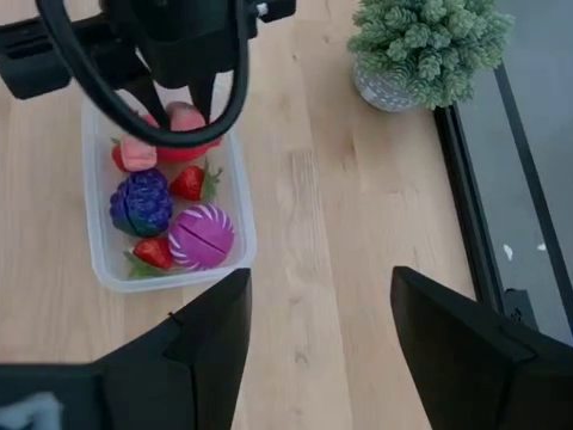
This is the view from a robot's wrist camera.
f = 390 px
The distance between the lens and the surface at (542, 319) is 1427 mm.
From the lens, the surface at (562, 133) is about 1762 mm away.
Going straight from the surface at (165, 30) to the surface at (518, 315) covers 838 mm.
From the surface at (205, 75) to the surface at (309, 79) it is 248 mm.
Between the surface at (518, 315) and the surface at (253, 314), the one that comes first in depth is the surface at (253, 314).
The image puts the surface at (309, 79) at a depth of 431 mm.
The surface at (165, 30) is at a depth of 179 mm.
